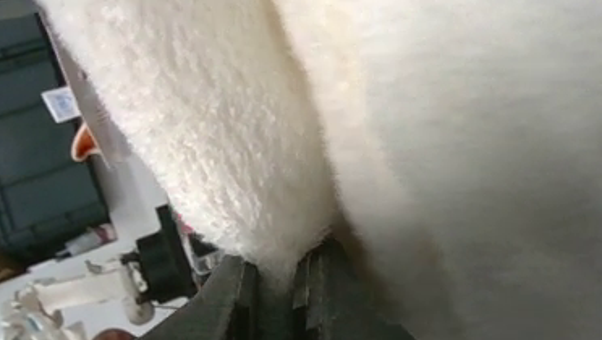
- Which lies at the greater depth: pixel (368, 203) or pixel (560, 29)?
- pixel (368, 203)
- What depth would a depth sensor at the camera report for pixel (84, 21)? Roughly is fine.
- 0.12 m
- Work out which of pixel (288, 212) and pixel (373, 4) is closer to the camera.
- pixel (373, 4)
- distance camera pixel (394, 34)
Roughly is fine.
- 0.10 m
- Looking at this photo, what's the depth of pixel (483, 232)? Roughly is fine.
- 0.11 m
